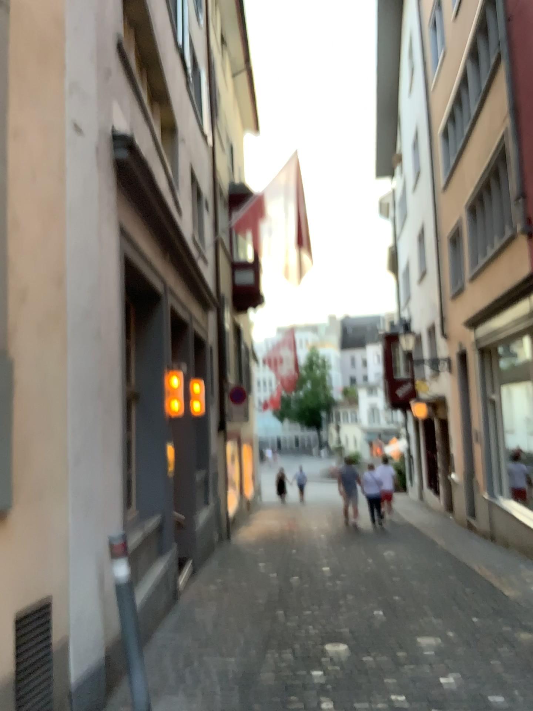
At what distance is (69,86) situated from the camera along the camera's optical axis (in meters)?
3.53

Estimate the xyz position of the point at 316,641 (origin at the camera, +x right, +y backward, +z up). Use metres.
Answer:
(0.37, -4.37, -2.14)

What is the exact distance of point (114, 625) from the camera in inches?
141

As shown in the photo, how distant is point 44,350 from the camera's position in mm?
3109

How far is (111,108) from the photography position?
4.38 m

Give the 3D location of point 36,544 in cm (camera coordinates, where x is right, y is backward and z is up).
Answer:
(-115, -299, -98)

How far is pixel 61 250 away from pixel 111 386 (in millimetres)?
1223

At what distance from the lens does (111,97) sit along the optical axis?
4.38m

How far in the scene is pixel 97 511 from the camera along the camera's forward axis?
375cm

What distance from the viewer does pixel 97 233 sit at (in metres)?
3.98

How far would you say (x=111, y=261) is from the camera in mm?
4336

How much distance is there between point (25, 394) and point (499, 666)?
3.34m

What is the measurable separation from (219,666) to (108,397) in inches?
78.8

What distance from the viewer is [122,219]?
188 inches

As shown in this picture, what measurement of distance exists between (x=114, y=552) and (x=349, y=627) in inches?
80.7

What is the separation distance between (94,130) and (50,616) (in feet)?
9.60

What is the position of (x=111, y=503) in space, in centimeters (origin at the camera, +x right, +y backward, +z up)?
(-105, -409, -106)
